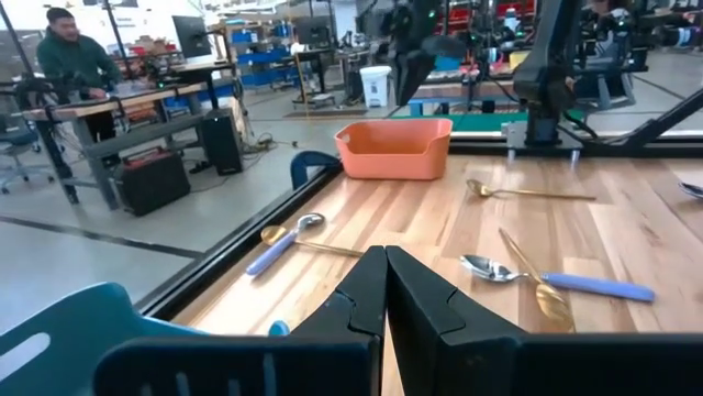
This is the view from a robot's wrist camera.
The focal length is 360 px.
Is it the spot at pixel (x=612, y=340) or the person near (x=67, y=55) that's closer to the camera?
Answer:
The spot at pixel (x=612, y=340)
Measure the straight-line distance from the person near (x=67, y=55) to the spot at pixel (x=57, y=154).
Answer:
0.96 m
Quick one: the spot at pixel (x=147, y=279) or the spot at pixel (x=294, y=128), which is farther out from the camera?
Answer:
The spot at pixel (x=294, y=128)
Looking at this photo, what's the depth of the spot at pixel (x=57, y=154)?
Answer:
3.32 m
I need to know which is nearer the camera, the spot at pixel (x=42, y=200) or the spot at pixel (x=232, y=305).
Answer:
The spot at pixel (x=232, y=305)
